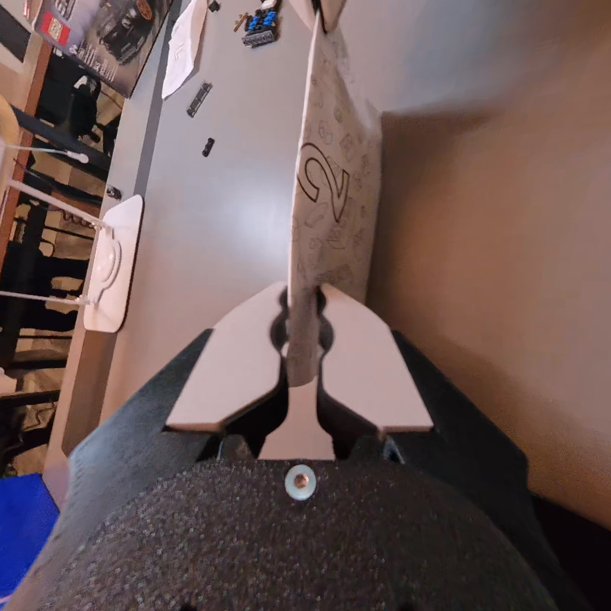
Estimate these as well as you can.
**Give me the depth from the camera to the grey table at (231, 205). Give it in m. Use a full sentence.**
Seen from the camera, the grey table at (231, 205) lies at a depth of 0.284 metres.

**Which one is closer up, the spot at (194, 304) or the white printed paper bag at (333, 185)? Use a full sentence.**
Looking at the spot at (194, 304) and the white printed paper bag at (333, 185), what sits nearer the lens is the white printed paper bag at (333, 185).

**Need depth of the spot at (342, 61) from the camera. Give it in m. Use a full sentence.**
Along the camera's viewing axis, the spot at (342, 61) is 0.137 metres out.

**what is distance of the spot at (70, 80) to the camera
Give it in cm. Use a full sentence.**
The estimated depth of the spot at (70, 80) from the camera is 162.3 centimetres.

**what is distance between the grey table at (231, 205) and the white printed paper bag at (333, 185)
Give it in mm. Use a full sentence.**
A straight line from the grey table at (231, 205) to the white printed paper bag at (333, 185) would be 185 millimetres long.

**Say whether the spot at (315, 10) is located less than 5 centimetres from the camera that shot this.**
no

